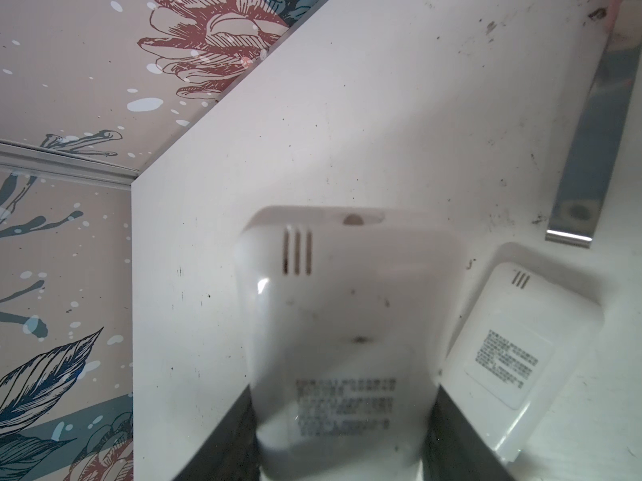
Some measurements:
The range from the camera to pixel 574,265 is 13.9 cm.
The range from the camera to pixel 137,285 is 60.0 cm.
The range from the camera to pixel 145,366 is 55.2 cm.
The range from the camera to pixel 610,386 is 12.8 cm.
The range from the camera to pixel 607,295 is 13.0 cm.
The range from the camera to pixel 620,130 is 11.4 cm.
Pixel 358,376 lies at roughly 6.5 cm from the camera.
